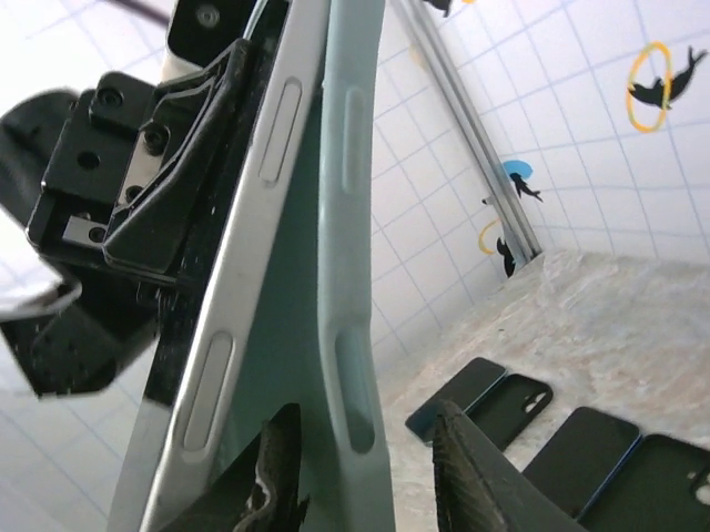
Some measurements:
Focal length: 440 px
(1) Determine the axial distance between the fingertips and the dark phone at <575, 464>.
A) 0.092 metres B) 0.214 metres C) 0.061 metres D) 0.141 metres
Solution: B) 0.214 metres
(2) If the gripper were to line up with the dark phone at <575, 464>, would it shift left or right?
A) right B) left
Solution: A) right
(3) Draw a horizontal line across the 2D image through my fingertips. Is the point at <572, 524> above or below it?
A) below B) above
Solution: A) below
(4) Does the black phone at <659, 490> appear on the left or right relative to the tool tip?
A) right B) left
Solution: A) right
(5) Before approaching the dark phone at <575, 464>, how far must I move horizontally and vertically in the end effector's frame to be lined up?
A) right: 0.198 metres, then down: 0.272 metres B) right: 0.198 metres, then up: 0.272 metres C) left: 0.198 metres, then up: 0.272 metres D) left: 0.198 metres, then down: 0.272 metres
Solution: A) right: 0.198 metres, then down: 0.272 metres
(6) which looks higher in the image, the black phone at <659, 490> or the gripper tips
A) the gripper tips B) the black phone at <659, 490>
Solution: A) the gripper tips
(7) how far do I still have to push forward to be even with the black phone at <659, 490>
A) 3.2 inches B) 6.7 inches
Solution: B) 6.7 inches
